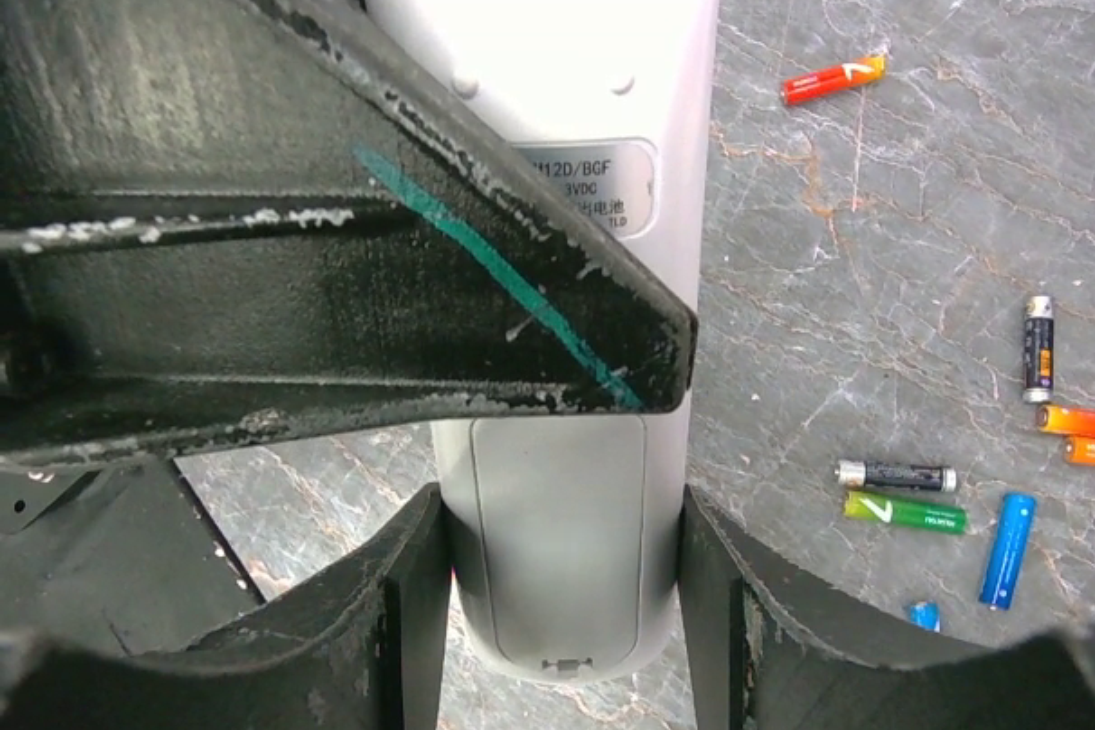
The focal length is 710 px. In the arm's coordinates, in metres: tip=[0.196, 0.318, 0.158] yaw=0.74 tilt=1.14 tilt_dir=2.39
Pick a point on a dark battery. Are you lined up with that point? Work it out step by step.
Dark battery: at (1038, 313)
Where the gripper would land if lowered straight down: (564, 499)
Offset right in the image: about 0.161 m
Offset up in the image: about 0.083 m
Image right, in the arm's axes = (cos(yaw), sin(yaw)) = (cos(0.74), sin(0.74)) = (0.738, 0.674)
Image up, in the arm's axes = (-sin(yaw), cos(yaw)) = (-0.674, 0.738)
Move = offset right * image right + offset up * image up = 0.161 * (0.738, 0.674) + 0.083 * (-0.674, 0.738) = (0.063, 0.170) m
Target = tip + move = (0.196, 0.318) + (0.063, 0.170) = (0.259, 0.488) m
Distance to move = sqrt(0.063^2 + 0.170^2) = 0.181 m
Lined up (within 0.02 m)? 0.181 >= 0.02, so no
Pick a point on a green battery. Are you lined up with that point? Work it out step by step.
Green battery: at (870, 506)
Where the gripper would land if lowered straight down: (564, 499)
Offset right in the image: about 0.091 m
Offset up in the image: about 0.010 m
Image right, in the arm's axes = (cos(yaw), sin(yaw)) = (cos(0.74), sin(0.74)) = (0.738, 0.674)
Image up, in the arm's axes = (-sin(yaw), cos(yaw)) = (-0.674, 0.738)
Move = offset right * image right + offset up * image up = 0.091 * (0.738, 0.674) + 0.010 * (-0.674, 0.738) = (0.060, 0.069) m
Target = tip + move = (0.196, 0.318) + (0.060, 0.069) = (0.256, 0.387) m
Distance to move = sqrt(0.060^2 + 0.069^2) = 0.091 m
Lined up (within 0.02 m)? 0.091 >= 0.02, so no
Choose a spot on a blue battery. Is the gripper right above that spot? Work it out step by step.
Blue battery: at (1005, 561)
Where the gripper would land if lowered straight down: (564, 499)
Offset right in the image: about 0.136 m
Offset up in the image: about -0.011 m
Image right, in the arm's axes = (cos(yaw), sin(yaw)) = (cos(0.74), sin(0.74)) = (0.738, 0.674)
Image up, in the arm's axes = (-sin(yaw), cos(yaw)) = (-0.674, 0.738)
Move = offset right * image right + offset up * image up = 0.136 * (0.738, 0.674) + (-0.011) * (-0.674, 0.738) = (0.108, 0.084) m
Target = tip + move = (0.196, 0.318) + (0.108, 0.084) = (0.304, 0.402) m
Distance to move = sqrt(0.108^2 + 0.084^2) = 0.137 m
Lined up (within 0.02 m)? 0.137 >= 0.02, so no
